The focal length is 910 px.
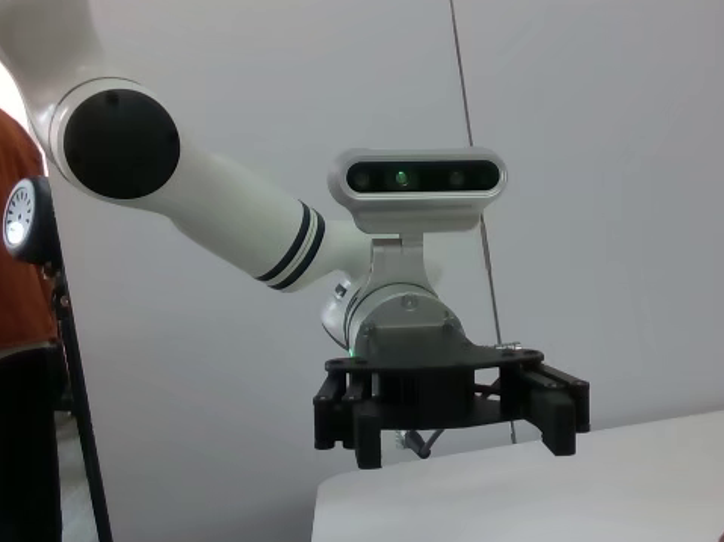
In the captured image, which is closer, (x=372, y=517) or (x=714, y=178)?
(x=372, y=517)

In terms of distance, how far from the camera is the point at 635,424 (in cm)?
88.8

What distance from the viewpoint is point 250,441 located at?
2.942 ft

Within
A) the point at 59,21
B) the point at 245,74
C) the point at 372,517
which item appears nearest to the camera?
the point at 59,21

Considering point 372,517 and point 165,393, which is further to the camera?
point 165,393

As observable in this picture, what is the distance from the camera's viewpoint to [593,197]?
882 millimetres

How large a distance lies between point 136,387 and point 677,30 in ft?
2.04

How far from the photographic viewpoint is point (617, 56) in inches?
34.20

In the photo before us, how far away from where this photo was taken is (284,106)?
2.847ft

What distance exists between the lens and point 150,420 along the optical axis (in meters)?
0.89

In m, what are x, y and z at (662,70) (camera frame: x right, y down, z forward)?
(0.291, -0.195, 0.871)

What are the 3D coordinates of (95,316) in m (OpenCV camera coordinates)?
(-0.250, 0.042, 0.885)

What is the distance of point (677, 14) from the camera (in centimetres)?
86.5

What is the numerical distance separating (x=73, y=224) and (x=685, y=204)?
1.927 feet

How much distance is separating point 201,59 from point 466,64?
24.9 cm

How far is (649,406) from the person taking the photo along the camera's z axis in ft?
2.95

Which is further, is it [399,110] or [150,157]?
[399,110]

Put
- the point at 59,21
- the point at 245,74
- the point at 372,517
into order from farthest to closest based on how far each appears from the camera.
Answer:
the point at 245,74, the point at 372,517, the point at 59,21

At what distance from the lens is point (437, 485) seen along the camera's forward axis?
0.80 meters

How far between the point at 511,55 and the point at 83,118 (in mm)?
506

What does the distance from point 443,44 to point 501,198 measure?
0.516ft

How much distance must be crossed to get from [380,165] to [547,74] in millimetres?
447

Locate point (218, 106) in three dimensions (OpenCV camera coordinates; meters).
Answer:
(-0.135, -0.155, 0.867)
